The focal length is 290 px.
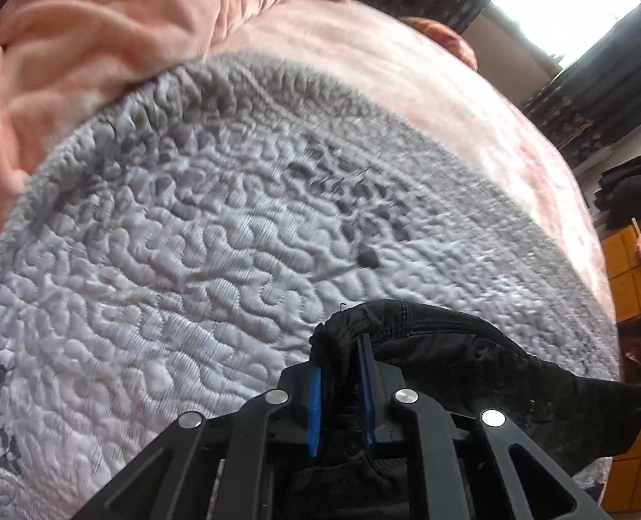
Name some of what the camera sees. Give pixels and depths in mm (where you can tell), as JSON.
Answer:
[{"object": "crumpled pink duvet", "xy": [86, 33]}, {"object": "grey quilted bedspread", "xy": [178, 250], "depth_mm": 201}]

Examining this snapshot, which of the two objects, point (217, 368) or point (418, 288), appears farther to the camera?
point (418, 288)

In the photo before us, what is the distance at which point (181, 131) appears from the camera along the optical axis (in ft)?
0.782

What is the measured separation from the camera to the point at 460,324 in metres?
0.145

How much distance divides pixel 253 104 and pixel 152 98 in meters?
0.118

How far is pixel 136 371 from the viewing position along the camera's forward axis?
0.156 meters

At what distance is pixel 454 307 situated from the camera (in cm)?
28.1

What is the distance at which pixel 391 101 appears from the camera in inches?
16.77

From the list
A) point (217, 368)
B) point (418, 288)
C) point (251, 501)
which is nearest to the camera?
point (251, 501)

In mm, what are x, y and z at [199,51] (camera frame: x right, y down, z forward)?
(-130, -218, 217)

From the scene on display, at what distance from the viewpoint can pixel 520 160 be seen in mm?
604

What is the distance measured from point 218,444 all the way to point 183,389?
0.431 feet

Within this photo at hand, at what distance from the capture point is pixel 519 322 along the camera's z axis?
320mm

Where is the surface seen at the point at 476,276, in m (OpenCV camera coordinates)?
(0.192, 0.020, 0.315)

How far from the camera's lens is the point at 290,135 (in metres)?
0.289

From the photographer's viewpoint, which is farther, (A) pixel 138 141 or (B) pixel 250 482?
(A) pixel 138 141

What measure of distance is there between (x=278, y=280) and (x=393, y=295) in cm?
10.7

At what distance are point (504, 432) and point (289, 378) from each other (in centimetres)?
6.8
